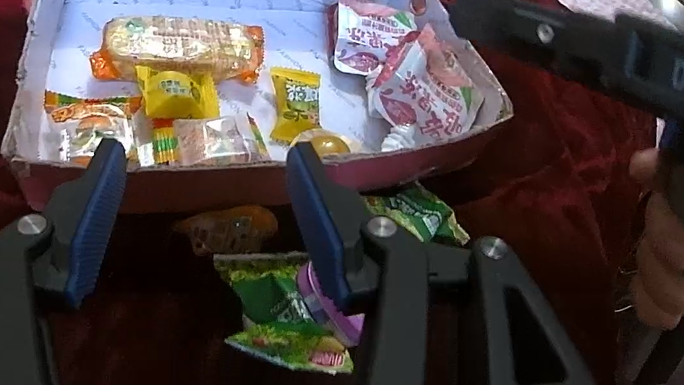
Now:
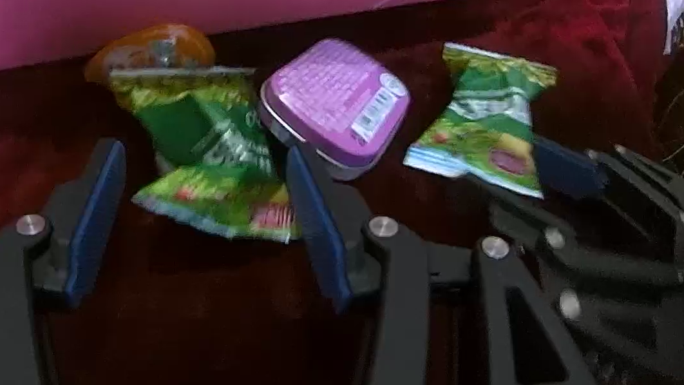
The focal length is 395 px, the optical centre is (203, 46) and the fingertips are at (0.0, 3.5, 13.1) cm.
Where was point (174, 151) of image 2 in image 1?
[256, 313]
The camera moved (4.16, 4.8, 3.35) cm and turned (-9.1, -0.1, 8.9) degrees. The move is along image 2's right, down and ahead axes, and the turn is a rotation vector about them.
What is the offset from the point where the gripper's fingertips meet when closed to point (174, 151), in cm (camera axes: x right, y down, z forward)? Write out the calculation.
In image 1: (256, 313)
Lens distortion: too large to triangulate
Depth by eye ~ 11.4 cm
Right of the camera = (x - centre x) * depth / focal length = (174 - 203) * 11.4 / 395 = -0.8 cm
Down from the camera = (y - centre y) * depth / focal length = (151 - 46) * 11.4 / 395 = 3.0 cm
Offset = (right, down, depth) - fingertips = (-0.8, 3.0, 11.4) - (0.0, 3.5, 13.1) = (-0.8, -0.5, -1.7) cm
Is that point where the fingertips would close? yes
